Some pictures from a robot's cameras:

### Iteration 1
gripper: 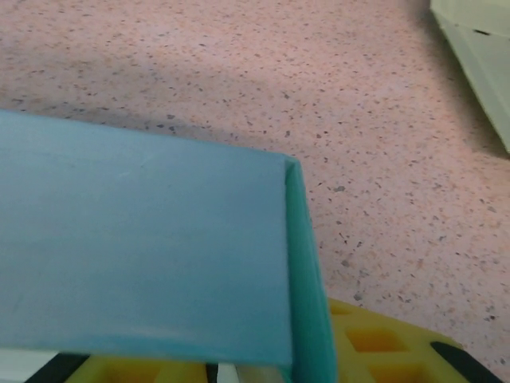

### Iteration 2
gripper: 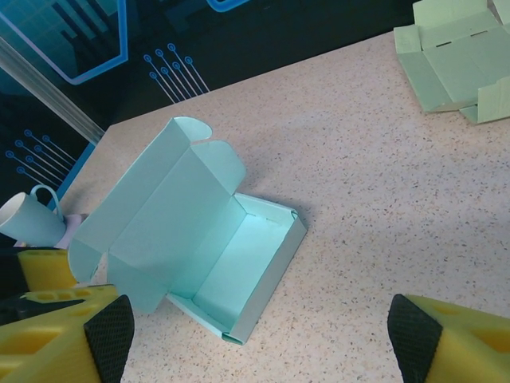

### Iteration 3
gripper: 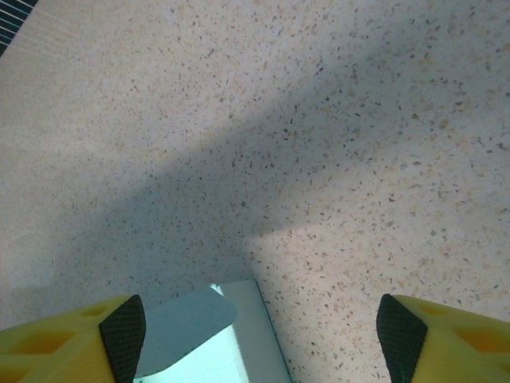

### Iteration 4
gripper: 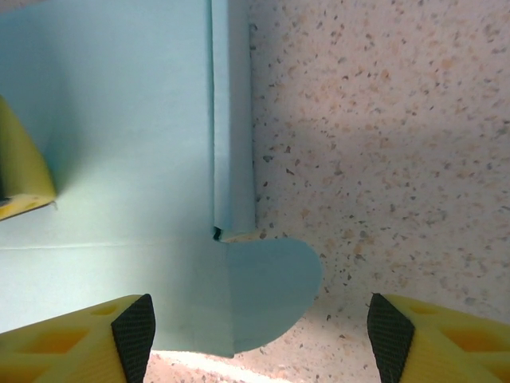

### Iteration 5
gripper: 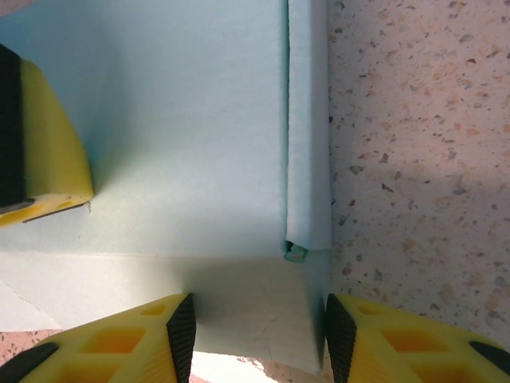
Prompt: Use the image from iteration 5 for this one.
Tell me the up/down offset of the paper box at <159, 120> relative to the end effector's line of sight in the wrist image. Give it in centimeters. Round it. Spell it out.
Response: up by five centimetres

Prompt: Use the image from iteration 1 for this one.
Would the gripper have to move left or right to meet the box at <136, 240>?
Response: left

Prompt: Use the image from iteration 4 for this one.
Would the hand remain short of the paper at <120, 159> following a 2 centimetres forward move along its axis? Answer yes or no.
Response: yes

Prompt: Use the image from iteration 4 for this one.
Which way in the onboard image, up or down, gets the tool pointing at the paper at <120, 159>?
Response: up

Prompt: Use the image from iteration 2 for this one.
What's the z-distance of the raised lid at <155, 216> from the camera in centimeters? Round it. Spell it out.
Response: thirty-two centimetres

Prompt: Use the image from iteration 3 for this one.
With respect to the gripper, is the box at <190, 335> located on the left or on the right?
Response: left

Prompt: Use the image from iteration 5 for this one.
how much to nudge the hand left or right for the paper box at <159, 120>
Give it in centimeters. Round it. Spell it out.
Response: left by three centimetres

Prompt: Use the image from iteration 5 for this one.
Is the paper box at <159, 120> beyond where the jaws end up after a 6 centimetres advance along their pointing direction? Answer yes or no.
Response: no

